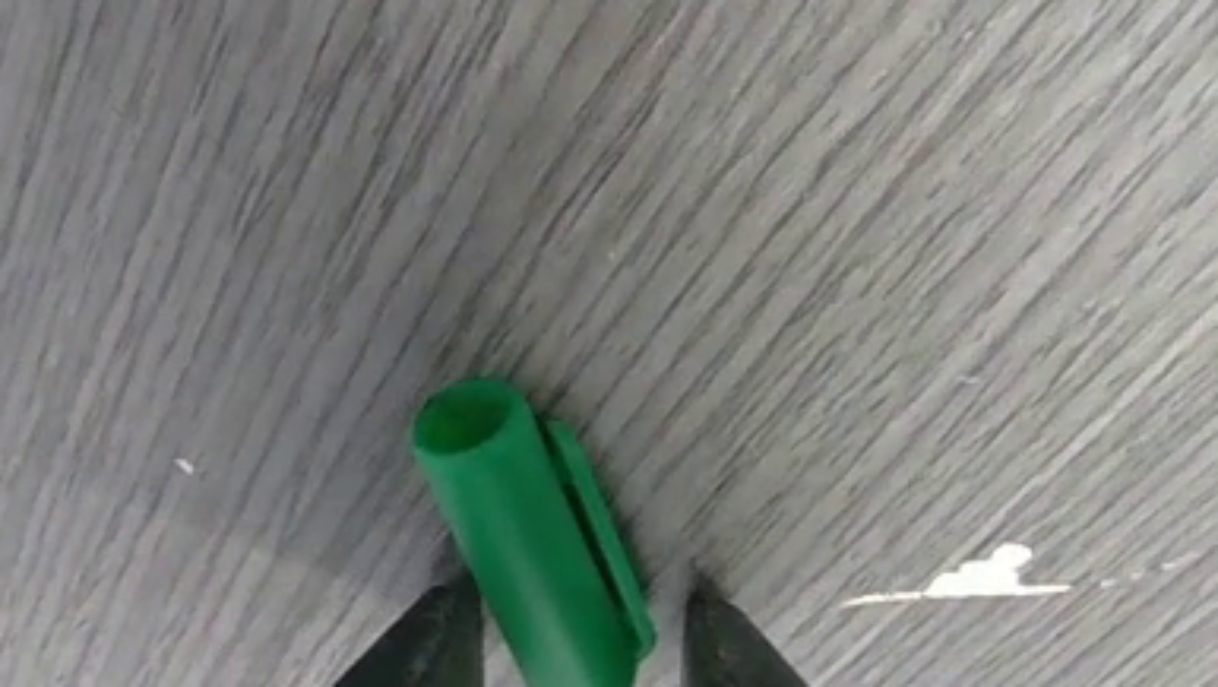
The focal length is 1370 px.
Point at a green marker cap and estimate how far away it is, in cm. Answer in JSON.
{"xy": [504, 457], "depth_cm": 12.2}
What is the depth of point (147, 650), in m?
0.156
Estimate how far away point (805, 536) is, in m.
0.141
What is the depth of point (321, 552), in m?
0.143
